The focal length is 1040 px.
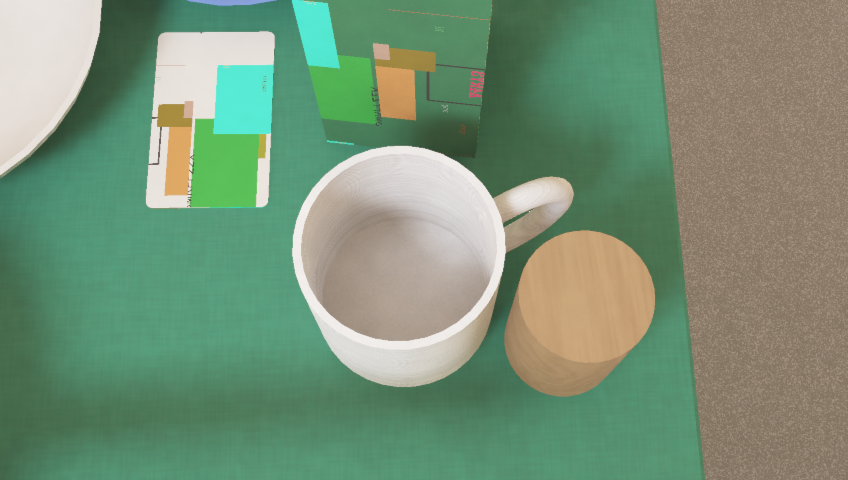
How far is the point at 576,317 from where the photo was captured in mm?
366

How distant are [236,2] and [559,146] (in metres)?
0.158

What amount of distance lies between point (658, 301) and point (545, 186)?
9.2 cm

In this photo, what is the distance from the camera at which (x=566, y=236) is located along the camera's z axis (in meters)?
0.375

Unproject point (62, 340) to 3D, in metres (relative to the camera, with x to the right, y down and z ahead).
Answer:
(-0.153, 0.043, 0.443)

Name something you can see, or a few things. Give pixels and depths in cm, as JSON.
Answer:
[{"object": "cylinder", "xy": [577, 312], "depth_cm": 36.7}, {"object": "card", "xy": [211, 120], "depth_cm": 47.2}]

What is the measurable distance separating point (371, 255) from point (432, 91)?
82mm

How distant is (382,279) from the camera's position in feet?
1.463

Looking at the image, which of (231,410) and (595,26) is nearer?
(231,410)

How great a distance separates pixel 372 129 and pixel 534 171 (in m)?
0.075

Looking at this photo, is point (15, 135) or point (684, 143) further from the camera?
point (684, 143)

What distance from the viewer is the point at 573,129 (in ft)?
1.542

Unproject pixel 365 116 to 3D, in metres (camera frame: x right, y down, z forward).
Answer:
(-0.024, -0.052, 0.436)

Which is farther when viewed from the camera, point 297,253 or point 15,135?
point 15,135

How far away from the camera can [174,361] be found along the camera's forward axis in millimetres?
440

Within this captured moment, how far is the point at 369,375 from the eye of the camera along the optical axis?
1.394ft

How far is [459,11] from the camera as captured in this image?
0.344 meters

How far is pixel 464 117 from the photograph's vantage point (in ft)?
1.394
